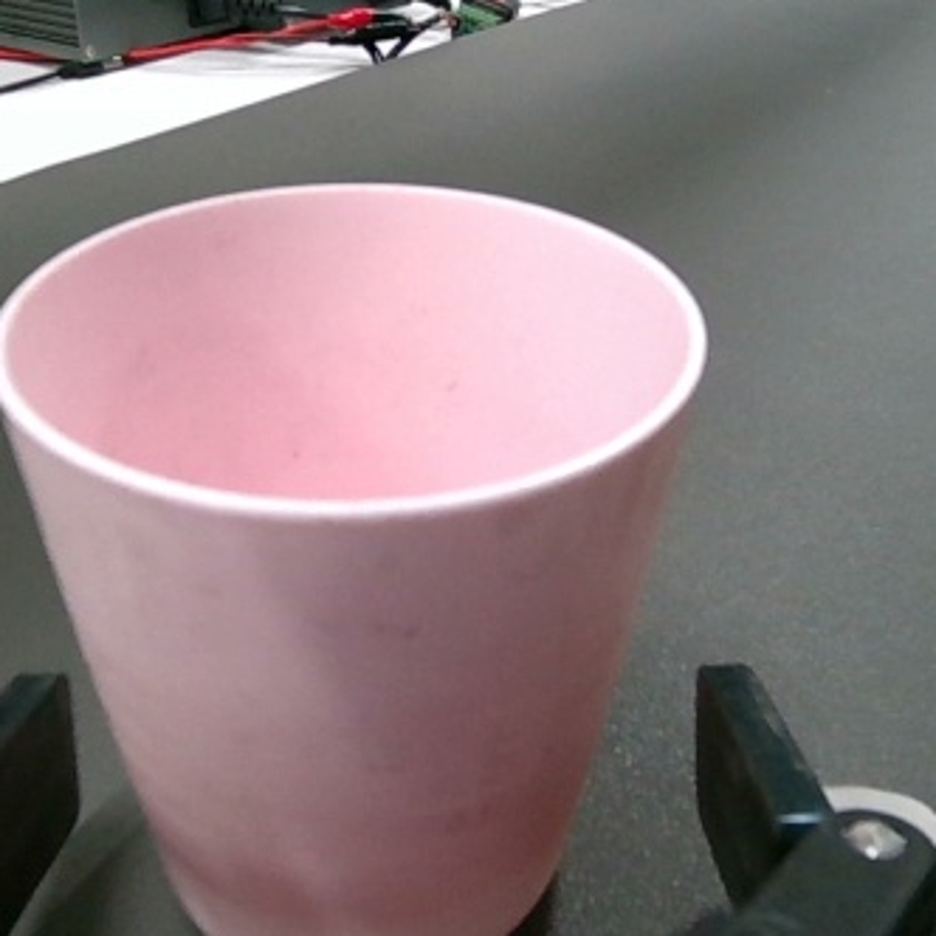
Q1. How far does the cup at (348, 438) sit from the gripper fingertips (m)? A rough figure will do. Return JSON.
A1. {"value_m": 0.05}

